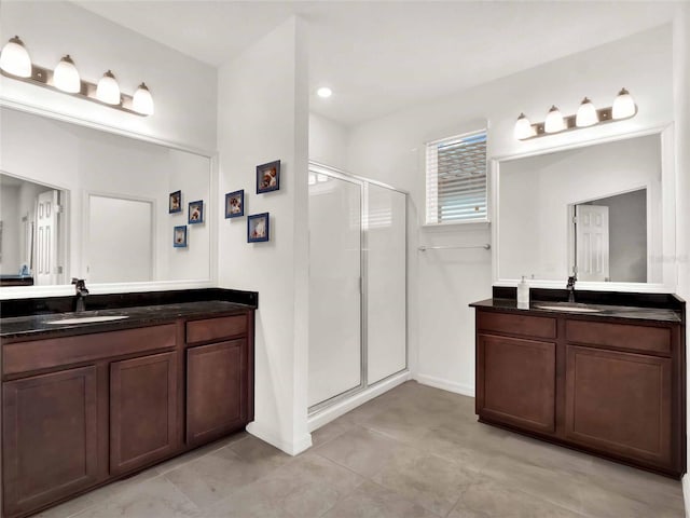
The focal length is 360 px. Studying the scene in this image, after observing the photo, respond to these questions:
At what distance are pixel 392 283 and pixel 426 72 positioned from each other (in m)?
1.87

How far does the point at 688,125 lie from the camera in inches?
73.6

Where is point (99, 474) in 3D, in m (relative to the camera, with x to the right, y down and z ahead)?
(-1.27, 1.11, 1.86)

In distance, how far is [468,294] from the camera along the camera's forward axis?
3295mm

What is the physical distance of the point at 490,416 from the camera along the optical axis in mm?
2637

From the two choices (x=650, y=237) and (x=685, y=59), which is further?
(x=650, y=237)

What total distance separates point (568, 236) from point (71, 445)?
338cm

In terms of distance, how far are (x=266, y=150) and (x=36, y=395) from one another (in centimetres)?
184

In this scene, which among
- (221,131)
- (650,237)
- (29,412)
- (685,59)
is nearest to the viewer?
(29,412)

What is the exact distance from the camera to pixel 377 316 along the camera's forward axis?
11.0 ft

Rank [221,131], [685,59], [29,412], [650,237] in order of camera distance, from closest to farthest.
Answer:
[29,412] < [685,59] < [650,237] < [221,131]

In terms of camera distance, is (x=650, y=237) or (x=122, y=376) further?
(x=650, y=237)

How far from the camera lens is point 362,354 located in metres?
3.17

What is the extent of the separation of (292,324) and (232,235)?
91cm

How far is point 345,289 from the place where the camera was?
2.98m

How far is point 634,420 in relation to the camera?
2070 millimetres

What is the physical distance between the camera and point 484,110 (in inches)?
126

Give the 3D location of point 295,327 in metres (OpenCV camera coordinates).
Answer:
(-0.31, 0.44, 2.31)

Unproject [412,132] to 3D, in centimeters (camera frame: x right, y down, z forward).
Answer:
(68, -128, 365)

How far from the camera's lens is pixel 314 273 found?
2699 mm

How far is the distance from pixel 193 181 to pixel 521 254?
2.68 m

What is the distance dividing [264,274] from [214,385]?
79cm

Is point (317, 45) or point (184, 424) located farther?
point (317, 45)
